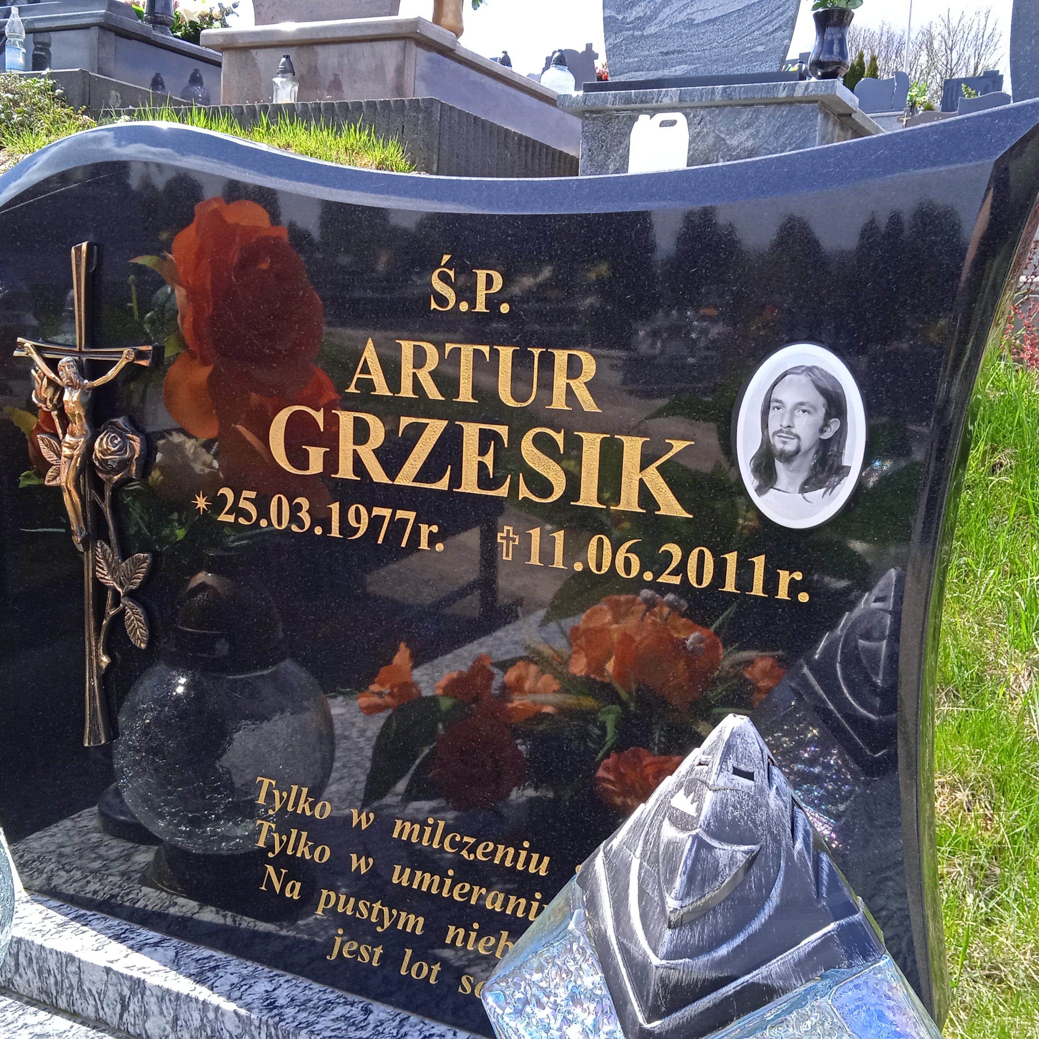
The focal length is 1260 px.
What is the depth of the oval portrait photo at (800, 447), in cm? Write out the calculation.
Opposite edges: (800, 342), (800, 528)
Real span ≈ 11.4 cm
Span in pixels = 528 − 342 = 186 px
Depth = focal length × real span ÷ span in pixels = 1260 × 11.4 ÷ 186 = 77.2 cm
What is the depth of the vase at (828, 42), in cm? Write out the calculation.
Opposite edges: (834, 6), (827, 79)
Real span ≈ 25.7 cm
Span in pixels = √((834 − 827)² + (79 − 6)²) = 73 px
Depth = focal length × real span ÷ span in pixels = 1260 × 25.7 ÷ 73 = 443.6 cm
